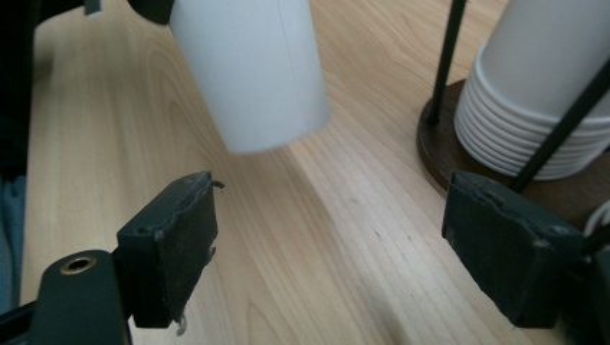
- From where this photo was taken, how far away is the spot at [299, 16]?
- 12.4 cm.
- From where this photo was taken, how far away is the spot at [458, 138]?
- 19.1 cm.
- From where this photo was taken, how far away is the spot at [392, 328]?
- 15.2 cm.
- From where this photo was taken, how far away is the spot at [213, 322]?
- 16.5 cm.
